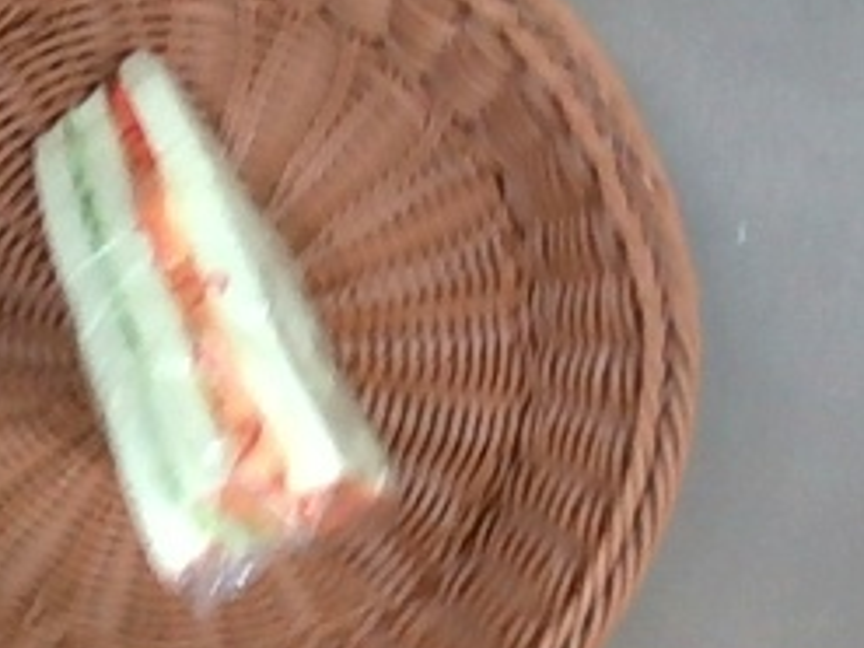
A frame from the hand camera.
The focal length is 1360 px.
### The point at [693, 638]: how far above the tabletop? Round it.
Its height is 0 centimetres.

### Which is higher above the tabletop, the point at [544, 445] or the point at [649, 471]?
The point at [649, 471] is higher.

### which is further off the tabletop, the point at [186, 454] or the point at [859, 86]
The point at [186, 454] is higher.

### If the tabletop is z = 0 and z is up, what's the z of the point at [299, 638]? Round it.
It's 2 centimetres up.

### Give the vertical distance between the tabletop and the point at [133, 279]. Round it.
It's 9 centimetres up.

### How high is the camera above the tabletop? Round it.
The camera is at 42 centimetres.

